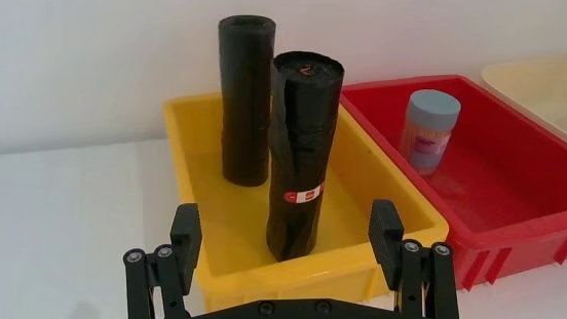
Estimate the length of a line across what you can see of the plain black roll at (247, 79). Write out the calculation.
True size: about 16.5 cm
Opposite edges: (247, 15), (247, 186)
Size in pixels = 186 - 15 = 171 px
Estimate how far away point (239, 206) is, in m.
0.395
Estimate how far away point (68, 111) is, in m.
0.446
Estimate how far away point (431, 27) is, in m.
0.498
